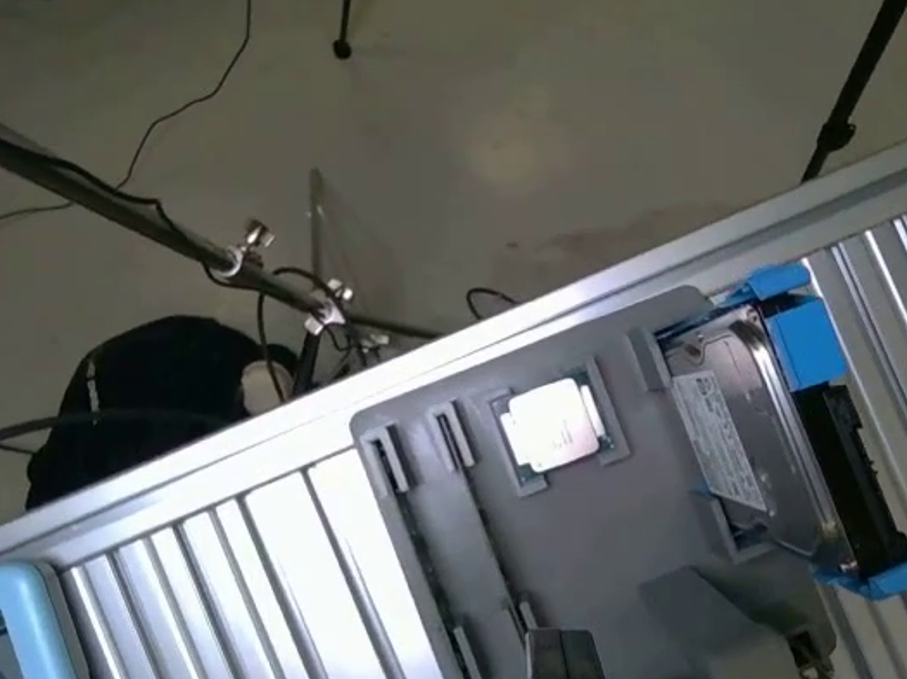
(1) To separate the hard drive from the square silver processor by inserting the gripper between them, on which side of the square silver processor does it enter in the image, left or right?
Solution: Right.
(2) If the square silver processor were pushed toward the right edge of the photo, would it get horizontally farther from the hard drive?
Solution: No.
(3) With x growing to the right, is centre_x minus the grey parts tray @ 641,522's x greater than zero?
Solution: No.
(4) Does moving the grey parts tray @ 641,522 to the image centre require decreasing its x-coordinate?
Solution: Yes.
